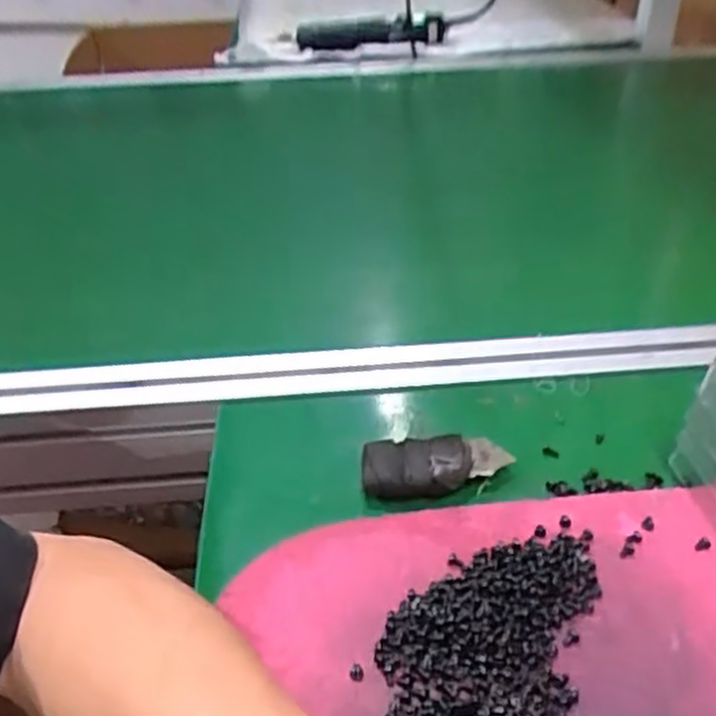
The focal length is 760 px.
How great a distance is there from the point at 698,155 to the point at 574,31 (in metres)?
0.240

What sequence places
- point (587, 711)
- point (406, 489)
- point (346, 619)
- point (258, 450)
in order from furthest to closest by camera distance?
1. point (258, 450)
2. point (406, 489)
3. point (346, 619)
4. point (587, 711)

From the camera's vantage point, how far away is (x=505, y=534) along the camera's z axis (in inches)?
13.31

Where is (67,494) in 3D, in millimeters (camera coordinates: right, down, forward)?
(-182, 85, 476)

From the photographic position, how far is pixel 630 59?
98.2 cm

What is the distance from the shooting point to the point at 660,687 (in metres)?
0.281

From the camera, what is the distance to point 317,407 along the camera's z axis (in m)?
0.429

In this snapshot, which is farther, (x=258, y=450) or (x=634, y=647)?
(x=258, y=450)

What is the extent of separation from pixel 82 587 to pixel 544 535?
193 mm

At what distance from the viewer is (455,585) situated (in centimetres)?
31.3

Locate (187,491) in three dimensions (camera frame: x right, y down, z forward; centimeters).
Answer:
(-10.8, 8.5, 48.2)

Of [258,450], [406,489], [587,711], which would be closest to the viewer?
[587,711]

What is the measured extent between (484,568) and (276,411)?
0.519 feet

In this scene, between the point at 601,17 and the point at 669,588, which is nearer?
the point at 669,588

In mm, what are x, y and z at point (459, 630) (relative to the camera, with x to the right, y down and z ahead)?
(39, 105, 294)

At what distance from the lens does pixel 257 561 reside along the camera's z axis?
0.336m

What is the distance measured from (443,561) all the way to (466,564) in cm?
1.1

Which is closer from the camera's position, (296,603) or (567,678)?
(567,678)

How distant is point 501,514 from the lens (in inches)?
13.68

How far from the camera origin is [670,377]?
0.434 metres

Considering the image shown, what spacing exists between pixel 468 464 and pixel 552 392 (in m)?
0.081

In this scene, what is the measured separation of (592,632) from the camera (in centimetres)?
30.0

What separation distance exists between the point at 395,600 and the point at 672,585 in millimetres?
116
